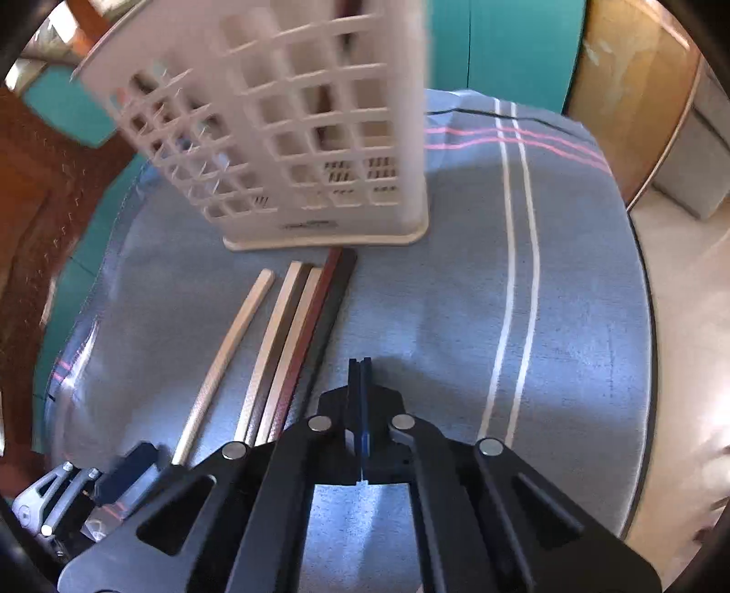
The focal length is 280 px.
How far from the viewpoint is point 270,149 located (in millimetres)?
103

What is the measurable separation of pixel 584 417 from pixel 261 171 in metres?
0.190

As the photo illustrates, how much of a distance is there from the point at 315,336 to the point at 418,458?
80 mm

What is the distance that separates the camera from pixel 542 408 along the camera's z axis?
9.9cm

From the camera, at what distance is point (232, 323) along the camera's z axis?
14.4 cm

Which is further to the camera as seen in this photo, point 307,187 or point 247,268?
point 247,268

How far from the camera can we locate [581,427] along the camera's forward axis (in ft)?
0.292

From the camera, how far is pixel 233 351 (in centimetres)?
13.7

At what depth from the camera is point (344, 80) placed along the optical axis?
0.074 meters

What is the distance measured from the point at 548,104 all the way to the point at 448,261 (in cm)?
123.9

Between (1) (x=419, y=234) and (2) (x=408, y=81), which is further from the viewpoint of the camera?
(1) (x=419, y=234)

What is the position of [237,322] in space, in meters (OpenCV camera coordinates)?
(-0.067, 0.014, 0.142)

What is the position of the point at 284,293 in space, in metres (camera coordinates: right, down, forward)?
(-0.041, -0.002, 0.145)

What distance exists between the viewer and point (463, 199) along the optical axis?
0.150 metres

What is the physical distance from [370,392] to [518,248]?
0.107m

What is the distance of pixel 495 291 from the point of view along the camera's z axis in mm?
125

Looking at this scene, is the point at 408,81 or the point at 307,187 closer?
the point at 408,81
